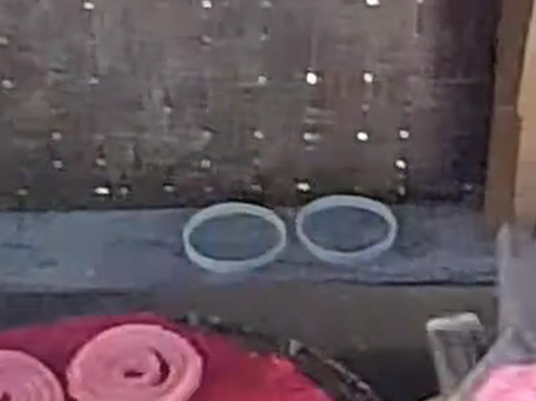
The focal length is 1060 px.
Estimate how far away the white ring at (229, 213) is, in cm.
94.6
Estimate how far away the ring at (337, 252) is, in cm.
97.0
